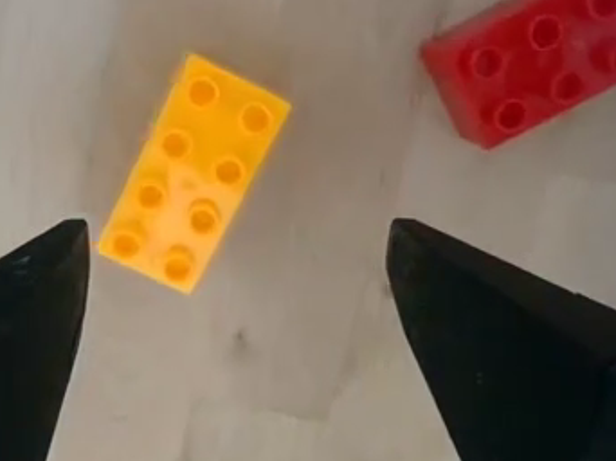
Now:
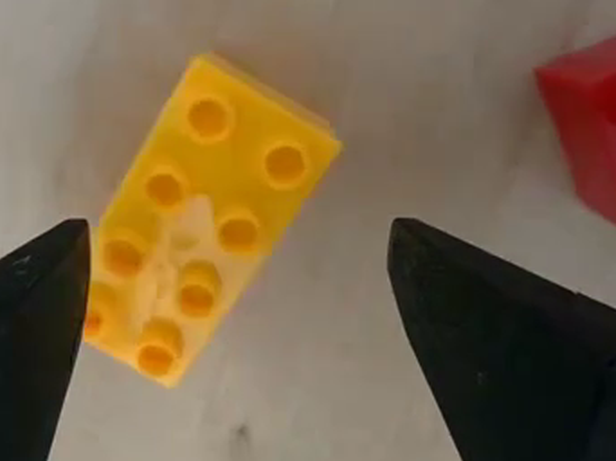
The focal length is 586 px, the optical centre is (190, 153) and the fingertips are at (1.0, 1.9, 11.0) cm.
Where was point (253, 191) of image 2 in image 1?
[235, 140]
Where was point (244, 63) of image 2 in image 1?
[219, 58]
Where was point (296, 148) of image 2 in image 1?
[261, 107]
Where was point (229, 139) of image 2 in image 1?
[217, 105]
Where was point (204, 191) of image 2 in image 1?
[202, 144]
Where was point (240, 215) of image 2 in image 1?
[228, 158]
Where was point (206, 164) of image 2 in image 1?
[202, 124]
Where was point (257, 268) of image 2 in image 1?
[243, 196]
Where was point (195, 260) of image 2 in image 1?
[198, 197]
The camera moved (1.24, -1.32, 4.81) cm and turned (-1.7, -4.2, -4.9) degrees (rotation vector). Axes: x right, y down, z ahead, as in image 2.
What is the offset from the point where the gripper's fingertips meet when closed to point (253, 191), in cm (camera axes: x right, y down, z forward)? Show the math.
In image 1: (235, 140)
Lens distortion: small
Without the rotation = (235, 140) rotated by (1.7, 4.2, 4.9) degrees = (280, 128)
Disparity in y = 128 - 191 = -63 px
Pixels from centre = 128 - 153 = -25 px
Depth = (focal length * move down - pixels from centre * move ahead) / disparity = (586 * (-1.32) - (-25) * 4.81) / (-63) = (-773.52 - (-120.25)) / (-63) = -653.27 / (-63) = 10.4 cm
Right of the camera = (x - centre x) * depth / focal length = (253 - 190) * 10.4 / 586 = 1.1 cm
Down from the camera = (y - centre y) * depth / focal length = (191 - 153) * 10.4 / 586 = 0.7 cm
Offset = (right, down, depth) - fingertips = (1.1, 0.7, 10.4) - (1.0, 1.9, 11.0) = (0.1, -1.2, -0.6) cm
Would the fingertips close on that exact spot? maybe
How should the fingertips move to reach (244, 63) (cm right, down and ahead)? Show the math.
In image 1: (219, 58)
Lens distortion: small
Without the rotation = (219, 58) rotated by (1.7, 4.2, 4.9) degrees = (271, 44)
Disparity in x = 271 - 244 = 27 px
Pixels from centre = 271 - 190 = 81 px
Depth = (focal length * move right - pixels from centre * move ahead) / disparity = (586 * 1.24 - 81 * 4.81) / 27 = (726.64 - 389.61) / 27 = 337.03 / 27 = 12.5 cm
Right of the camera = (x - centre x) * depth / focal length = (244 - 190) * 12.5 / 586 = 1.2 cm
Down from the camera = (y - centre y) * depth / focal length = (63 - 153) * 12.5 / 586 = -1.9 cm
Offset = (right, down, depth) - fingertips = (1.2, -1.9, 12.5) - (1.0, 1.9, 11.0) = (0.2, -3.8, 1.5) cm
Would the fingertips close on that exact spot? no
